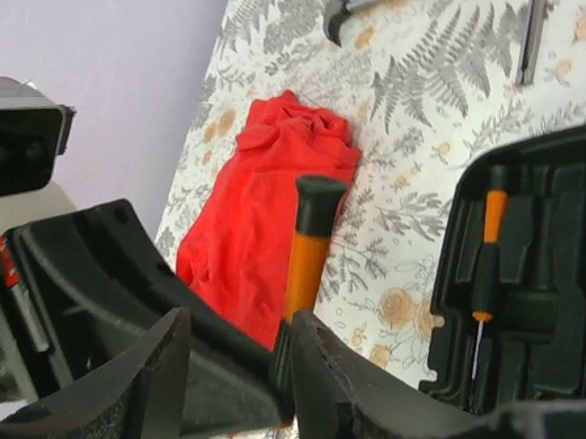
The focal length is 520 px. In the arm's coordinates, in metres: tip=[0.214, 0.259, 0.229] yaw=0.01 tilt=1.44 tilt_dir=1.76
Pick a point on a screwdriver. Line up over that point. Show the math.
Screwdriver: pixel (310, 260)
Going straight down, the gripper lands at: (584, 408)
Offset right in the picture ≈ 0.014 m, after correcting for the viewing angle (in raw pixels, the point is left of the landing spot)
Offset up in the picture ≈ 0.019 m
Picture right, in the arm's axes = (cos(yaw), sin(yaw)) = (cos(0.01), sin(0.01)) = (1.000, 0.010)
Picture up, in the arm's axes = (-sin(yaw), cos(yaw)) = (-0.010, 1.000)
Move = offset right * picture right + offset up * picture up = 0.014 * (1.000, 0.010) + 0.019 * (-0.010, 1.000) = (0.014, 0.019) m
Target = tip + move = (0.214, 0.259) + (0.014, 0.019) = (0.228, 0.278) m
Length of the move = sqrt(0.014^2 + 0.019^2) = 0.024 m
Already lined up (within 0.02 m)? 0.024 >= 0.02, so no
